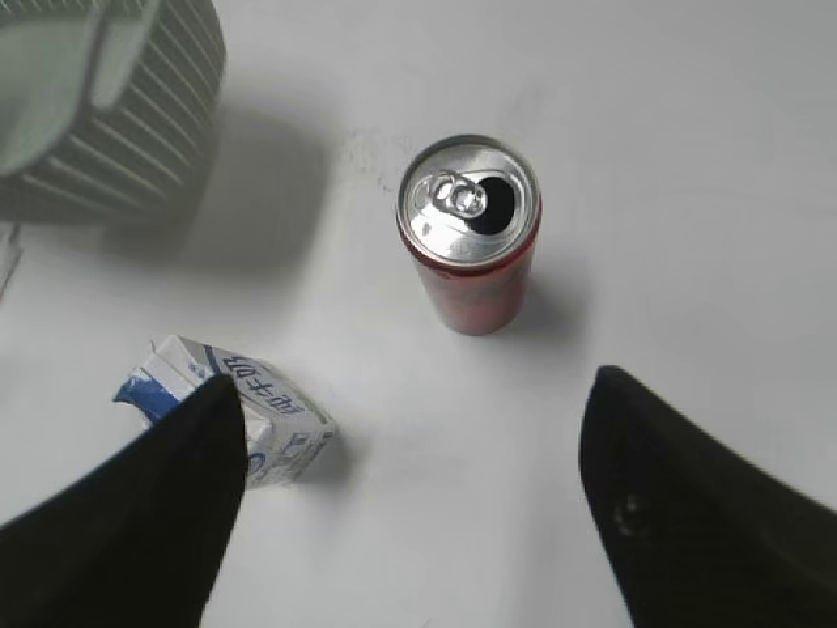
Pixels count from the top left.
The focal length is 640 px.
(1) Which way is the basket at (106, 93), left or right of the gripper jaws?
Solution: From what I can see, left.
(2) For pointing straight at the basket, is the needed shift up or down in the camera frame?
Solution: Up, toward the basket.
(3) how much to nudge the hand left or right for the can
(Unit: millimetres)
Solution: Probably 24 millimetres right.
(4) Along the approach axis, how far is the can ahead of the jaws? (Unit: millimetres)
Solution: 123 millimetres.
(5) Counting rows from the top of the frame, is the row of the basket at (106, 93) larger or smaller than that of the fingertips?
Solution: The row number is smaller for the basket at (106, 93).
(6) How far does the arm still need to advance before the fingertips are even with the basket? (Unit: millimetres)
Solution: Still 196 millimetres.
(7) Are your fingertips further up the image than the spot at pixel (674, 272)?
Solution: No.
